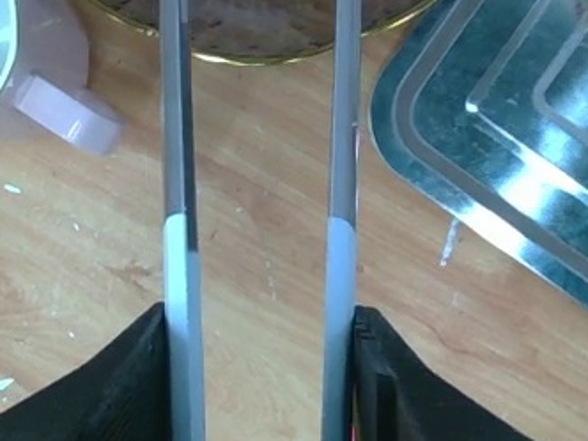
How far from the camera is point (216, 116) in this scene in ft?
1.233

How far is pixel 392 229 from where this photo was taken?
1.222 feet

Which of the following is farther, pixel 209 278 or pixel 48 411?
pixel 209 278

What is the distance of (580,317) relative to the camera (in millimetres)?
369

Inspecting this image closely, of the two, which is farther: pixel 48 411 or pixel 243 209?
pixel 243 209

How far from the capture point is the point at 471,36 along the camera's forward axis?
363 millimetres

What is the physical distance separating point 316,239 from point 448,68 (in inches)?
4.11

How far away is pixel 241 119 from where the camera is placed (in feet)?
1.231

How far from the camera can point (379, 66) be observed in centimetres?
36.8

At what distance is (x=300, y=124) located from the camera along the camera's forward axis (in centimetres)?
37.3

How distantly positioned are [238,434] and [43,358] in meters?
0.107

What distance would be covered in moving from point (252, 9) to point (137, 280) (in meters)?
0.145

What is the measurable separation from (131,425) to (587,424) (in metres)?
0.326

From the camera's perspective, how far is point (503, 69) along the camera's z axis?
36.3 centimetres

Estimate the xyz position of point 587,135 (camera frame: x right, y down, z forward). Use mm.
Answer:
(140, -41, 362)

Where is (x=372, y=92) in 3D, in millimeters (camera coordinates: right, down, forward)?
(38, -61, 362)

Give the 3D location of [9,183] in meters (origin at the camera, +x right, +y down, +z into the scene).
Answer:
(-0.144, -0.019, 0.386)

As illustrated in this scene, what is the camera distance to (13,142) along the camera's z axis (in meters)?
0.384

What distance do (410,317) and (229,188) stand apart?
4.30 inches

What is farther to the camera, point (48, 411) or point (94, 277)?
point (94, 277)

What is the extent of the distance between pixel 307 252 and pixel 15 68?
16.6 centimetres
